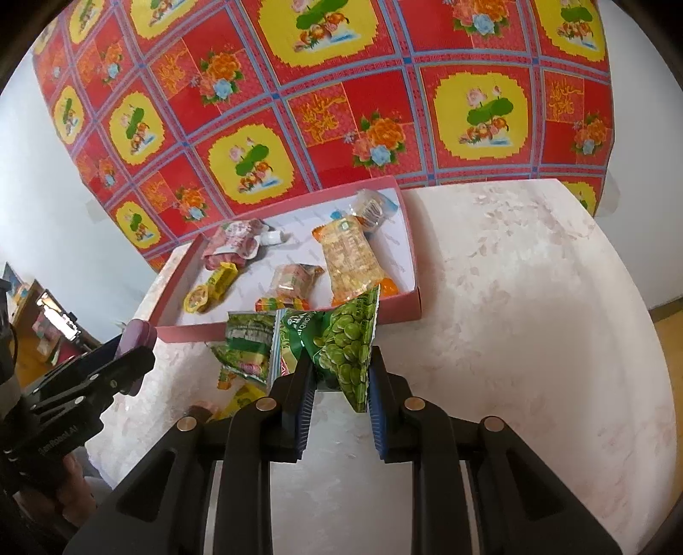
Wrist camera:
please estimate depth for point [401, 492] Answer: 4 inches
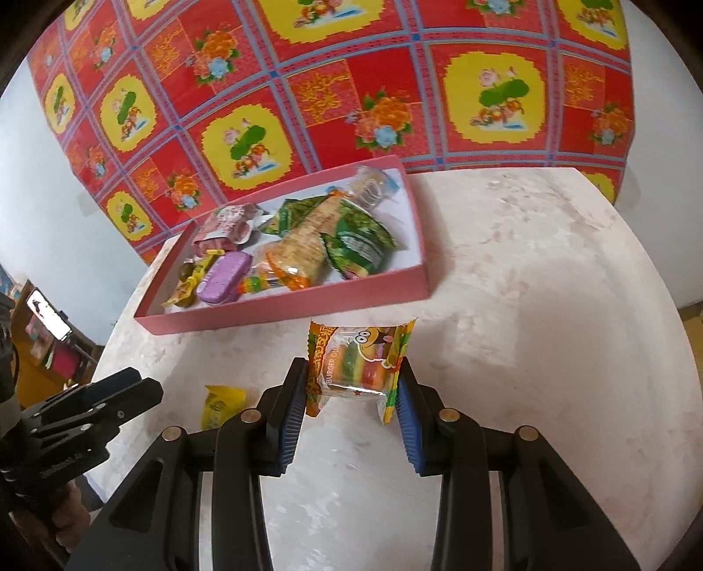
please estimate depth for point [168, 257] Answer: 11 inches
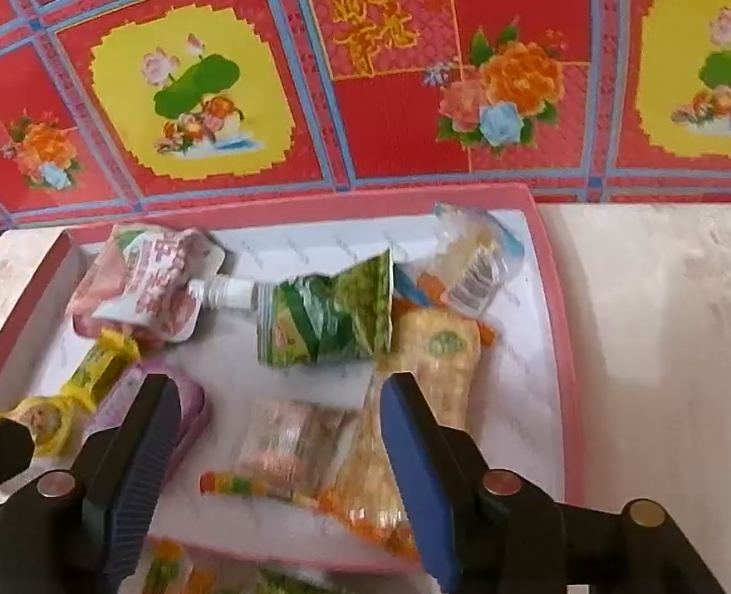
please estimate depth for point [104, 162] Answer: 11 inches
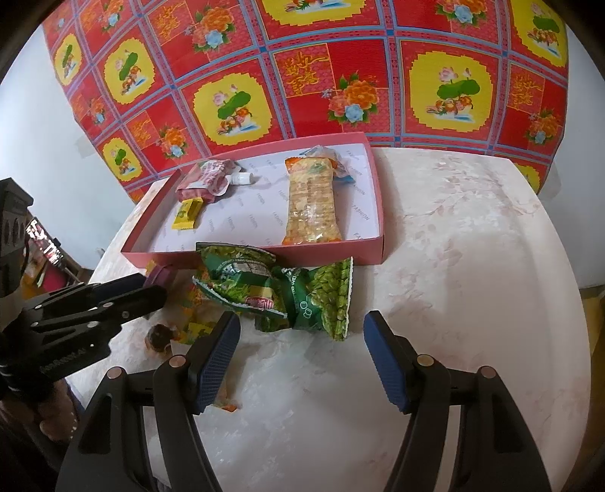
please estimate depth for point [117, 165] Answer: 14 inches
